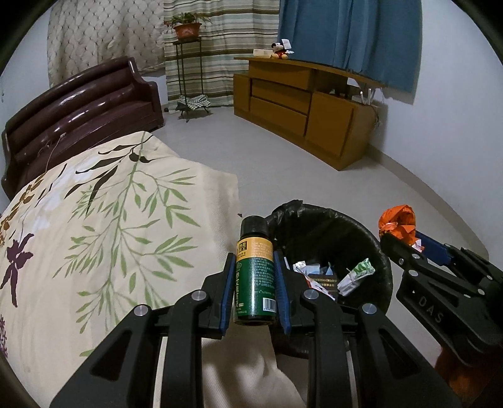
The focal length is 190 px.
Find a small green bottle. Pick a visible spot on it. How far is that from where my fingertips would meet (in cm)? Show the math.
Where the fingertips would meet: pixel (254, 261), depth ≈ 13.1 cm
Small green bottle: pixel (255, 292), depth ≈ 9.2 cm
Forward = object depth - fingertip depth = 9.2 - 13.1 = -3.9 cm
Right of the fingertips ≈ 0.1 cm
Down from the fingertips ≈ 0.7 cm
Total distance = √(forward² + right² + down²) = √((-3.9)² + 0.1² + 0.7²) = 4.0 cm
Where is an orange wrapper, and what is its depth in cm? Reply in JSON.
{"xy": [397, 221], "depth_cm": 14.2}
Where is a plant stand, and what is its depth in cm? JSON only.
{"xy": [182, 106], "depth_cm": 182.5}
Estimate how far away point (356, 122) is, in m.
1.011
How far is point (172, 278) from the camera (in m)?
0.126
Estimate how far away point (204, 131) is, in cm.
167.7
